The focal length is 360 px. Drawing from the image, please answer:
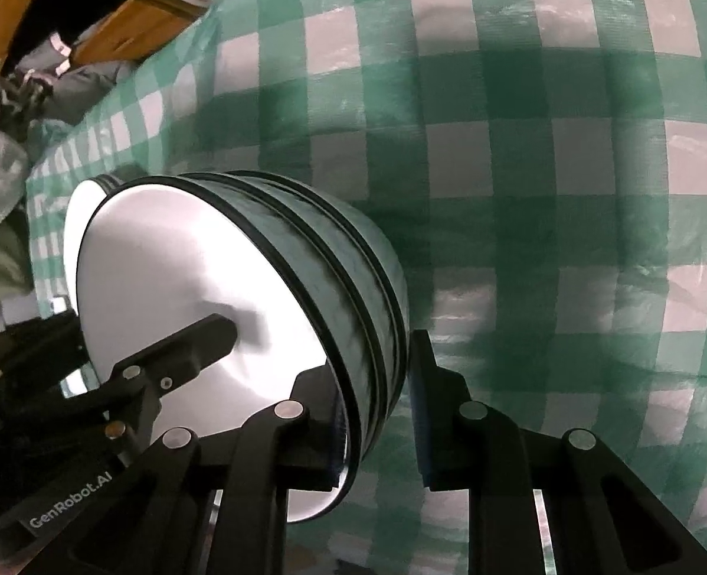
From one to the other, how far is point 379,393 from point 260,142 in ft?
0.483

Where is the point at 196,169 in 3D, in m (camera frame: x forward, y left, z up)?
(0.206, 0.100, 0.071)

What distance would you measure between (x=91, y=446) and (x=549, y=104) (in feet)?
0.681

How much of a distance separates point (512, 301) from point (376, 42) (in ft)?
0.456

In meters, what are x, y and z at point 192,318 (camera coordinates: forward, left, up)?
(0.146, 0.069, -0.015)

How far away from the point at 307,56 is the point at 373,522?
283 millimetres

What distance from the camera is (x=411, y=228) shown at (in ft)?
0.549

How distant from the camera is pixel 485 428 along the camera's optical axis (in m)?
0.073

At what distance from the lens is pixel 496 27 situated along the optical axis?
0.404ft

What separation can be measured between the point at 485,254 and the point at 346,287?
0.092m

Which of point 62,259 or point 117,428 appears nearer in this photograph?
point 117,428

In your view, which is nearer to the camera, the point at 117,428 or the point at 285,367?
the point at 117,428

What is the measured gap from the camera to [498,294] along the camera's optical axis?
0.159 m

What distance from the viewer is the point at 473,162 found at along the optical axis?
0.149 meters

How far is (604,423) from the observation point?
0.148 metres

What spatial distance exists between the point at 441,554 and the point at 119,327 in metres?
0.229

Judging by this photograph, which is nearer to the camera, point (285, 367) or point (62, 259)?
point (285, 367)

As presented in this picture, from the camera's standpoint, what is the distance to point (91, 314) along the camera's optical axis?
4.34 inches

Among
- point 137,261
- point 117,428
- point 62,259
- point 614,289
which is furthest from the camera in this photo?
point 62,259

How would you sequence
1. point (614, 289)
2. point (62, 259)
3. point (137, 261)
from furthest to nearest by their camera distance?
1. point (62, 259)
2. point (614, 289)
3. point (137, 261)

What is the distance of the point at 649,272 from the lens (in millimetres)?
127

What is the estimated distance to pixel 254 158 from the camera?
18.4 cm

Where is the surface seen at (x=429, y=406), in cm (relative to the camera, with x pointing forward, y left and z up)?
(8.4, -1.8, -2.9)
